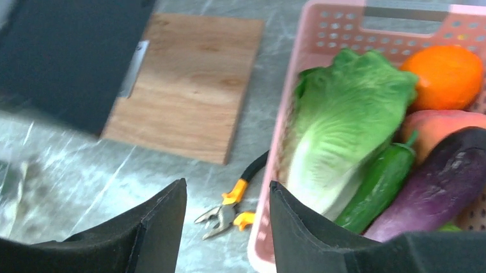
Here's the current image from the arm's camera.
Distance from the fingertips to the pink basket seen at x=261, y=249: 12 cm.
